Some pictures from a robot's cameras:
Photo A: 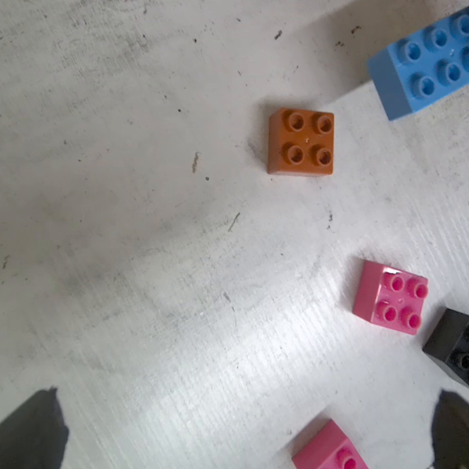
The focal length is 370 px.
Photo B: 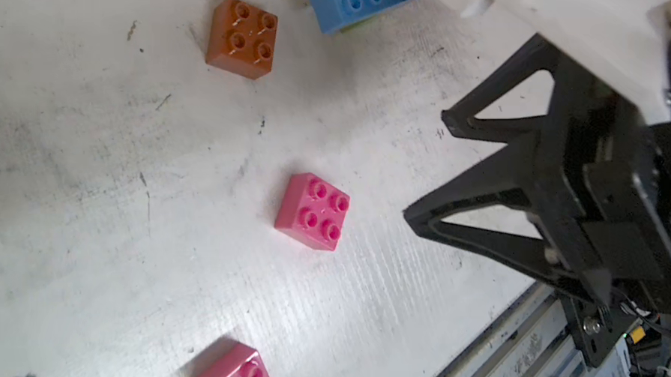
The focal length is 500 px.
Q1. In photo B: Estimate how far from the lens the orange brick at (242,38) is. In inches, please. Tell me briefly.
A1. 10.4 inches, roughly.

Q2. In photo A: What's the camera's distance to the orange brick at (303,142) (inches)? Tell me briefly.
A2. Approximately 7.8 inches.

